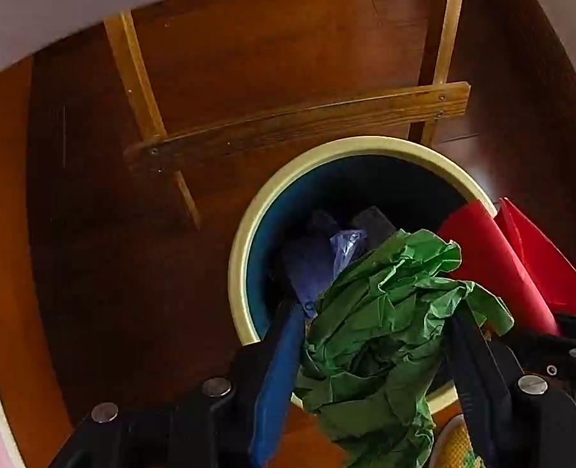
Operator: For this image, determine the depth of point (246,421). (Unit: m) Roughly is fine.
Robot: 0.08
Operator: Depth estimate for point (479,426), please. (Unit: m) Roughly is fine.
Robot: 0.07
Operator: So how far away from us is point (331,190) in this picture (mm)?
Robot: 394
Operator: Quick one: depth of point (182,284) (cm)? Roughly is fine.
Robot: 57
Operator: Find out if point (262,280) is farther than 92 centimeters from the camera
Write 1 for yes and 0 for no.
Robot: 0
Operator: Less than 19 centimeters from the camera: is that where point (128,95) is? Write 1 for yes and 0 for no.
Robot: 0
